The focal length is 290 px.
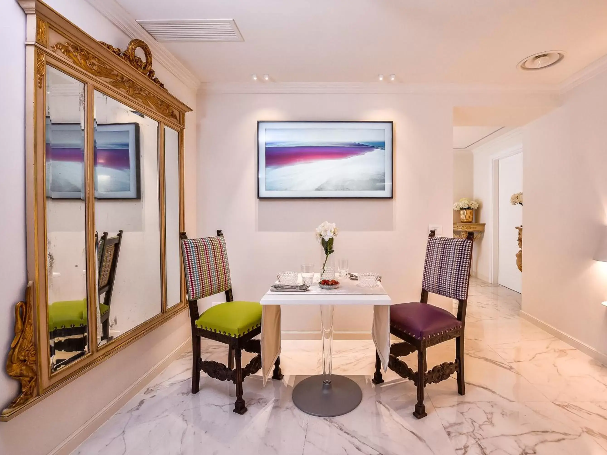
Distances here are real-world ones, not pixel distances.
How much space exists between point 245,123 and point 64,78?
5.27 feet

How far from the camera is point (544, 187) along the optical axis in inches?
126

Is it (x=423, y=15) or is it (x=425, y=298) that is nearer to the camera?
(x=423, y=15)

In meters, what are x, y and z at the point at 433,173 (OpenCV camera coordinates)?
(1.33, -0.55, 2.95)

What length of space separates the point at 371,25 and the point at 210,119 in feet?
5.79

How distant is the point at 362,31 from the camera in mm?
2155

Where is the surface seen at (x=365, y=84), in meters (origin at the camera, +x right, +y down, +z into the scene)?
(0.63, -1.45, 2.94)

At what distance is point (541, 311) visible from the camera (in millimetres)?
3258

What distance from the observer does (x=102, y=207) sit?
1.84m

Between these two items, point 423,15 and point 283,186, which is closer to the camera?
point 423,15

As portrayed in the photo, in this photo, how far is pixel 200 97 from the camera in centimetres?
304

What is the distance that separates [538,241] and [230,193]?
352 centimetres

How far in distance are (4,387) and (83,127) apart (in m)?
1.33

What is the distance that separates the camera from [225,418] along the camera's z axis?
1.88 meters

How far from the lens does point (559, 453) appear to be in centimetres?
153

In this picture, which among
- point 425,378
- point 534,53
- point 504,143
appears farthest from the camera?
point 504,143

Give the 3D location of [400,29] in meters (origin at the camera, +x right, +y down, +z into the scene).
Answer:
(0.71, -1.45, 2.12)

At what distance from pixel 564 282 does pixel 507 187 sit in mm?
2308

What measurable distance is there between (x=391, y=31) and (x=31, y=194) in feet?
8.00

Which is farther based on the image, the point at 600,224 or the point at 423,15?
the point at 600,224

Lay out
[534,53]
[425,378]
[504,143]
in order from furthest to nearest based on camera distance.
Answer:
1. [504,143]
2. [534,53]
3. [425,378]

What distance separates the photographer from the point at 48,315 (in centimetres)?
147

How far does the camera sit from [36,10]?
139 centimetres
